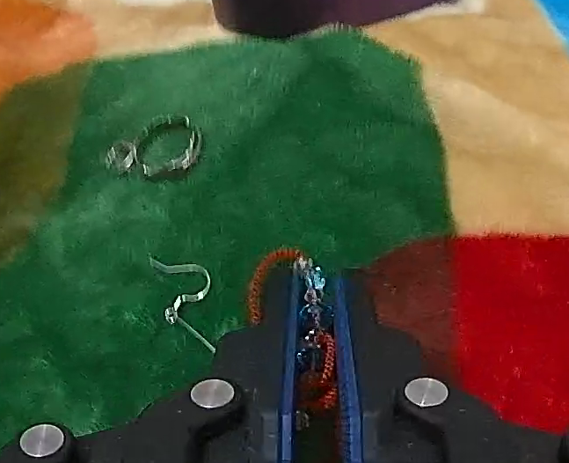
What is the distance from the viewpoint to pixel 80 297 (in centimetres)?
13.8

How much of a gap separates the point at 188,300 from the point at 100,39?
127 millimetres

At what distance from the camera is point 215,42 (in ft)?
0.619

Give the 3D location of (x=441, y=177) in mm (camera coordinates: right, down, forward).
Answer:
(41, -14, 137)

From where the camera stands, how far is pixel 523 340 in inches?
4.40

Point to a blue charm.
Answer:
(310, 347)

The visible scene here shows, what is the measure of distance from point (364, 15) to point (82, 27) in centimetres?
12.0

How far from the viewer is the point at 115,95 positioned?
0.596ft

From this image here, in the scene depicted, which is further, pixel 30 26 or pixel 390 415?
pixel 30 26

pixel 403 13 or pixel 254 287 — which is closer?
pixel 254 287

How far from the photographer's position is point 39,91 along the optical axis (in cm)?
18.6

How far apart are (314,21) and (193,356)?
118mm

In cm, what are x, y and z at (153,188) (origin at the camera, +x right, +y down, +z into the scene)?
(-3.8, -1.2, 15.5)

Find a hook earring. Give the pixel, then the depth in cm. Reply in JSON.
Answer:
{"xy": [206, 284], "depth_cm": 13.5}

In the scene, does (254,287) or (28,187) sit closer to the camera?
(254,287)

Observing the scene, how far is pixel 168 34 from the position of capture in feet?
0.646

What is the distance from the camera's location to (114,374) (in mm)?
124

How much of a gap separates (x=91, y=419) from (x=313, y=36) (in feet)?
0.451

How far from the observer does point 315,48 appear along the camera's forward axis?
172 millimetres

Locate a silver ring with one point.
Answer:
(170, 146)
